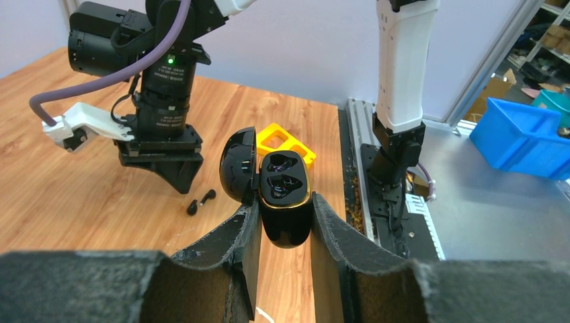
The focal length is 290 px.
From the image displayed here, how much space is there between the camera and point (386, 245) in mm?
467

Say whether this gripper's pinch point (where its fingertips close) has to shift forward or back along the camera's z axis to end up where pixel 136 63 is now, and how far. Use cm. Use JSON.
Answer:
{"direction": "forward", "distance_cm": 12.9}

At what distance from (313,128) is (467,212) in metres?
0.357

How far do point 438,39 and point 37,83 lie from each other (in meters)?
0.883

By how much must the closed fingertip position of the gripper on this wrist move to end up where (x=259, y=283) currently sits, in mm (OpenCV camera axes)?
(-39, 138, 229)

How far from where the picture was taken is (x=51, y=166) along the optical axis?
0.447 meters

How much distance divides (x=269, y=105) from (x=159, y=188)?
0.342 metres

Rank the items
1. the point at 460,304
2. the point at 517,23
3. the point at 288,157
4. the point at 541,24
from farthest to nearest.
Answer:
the point at 541,24 > the point at 517,23 > the point at 288,157 > the point at 460,304

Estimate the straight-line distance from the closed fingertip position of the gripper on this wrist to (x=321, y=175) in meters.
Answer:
0.412

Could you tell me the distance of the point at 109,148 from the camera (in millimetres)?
500

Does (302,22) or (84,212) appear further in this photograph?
(302,22)

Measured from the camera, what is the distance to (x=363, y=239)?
9.1 centimetres

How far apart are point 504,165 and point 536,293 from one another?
80.3 centimetres

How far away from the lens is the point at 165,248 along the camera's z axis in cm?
38.8

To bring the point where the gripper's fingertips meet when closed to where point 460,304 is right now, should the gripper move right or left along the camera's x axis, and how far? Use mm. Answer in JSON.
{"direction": "right", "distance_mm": 20}

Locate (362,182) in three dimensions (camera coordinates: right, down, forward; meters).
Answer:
(0.140, 0.036, 0.563)

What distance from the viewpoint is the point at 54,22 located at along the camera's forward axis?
68.0 centimetres

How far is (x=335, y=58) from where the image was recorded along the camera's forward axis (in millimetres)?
743

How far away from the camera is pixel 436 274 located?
0.034 m

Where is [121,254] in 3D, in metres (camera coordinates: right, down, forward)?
(-0.020, 0.011, 0.035)

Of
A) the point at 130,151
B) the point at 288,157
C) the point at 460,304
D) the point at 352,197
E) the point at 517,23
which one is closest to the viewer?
the point at 460,304

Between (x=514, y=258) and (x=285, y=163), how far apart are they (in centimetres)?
55.3

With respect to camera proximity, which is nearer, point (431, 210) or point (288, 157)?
point (288, 157)

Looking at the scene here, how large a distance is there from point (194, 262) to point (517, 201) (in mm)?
752

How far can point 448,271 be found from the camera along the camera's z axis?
1.34 inches

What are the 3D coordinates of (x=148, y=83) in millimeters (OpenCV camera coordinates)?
(-158, -90, 321)
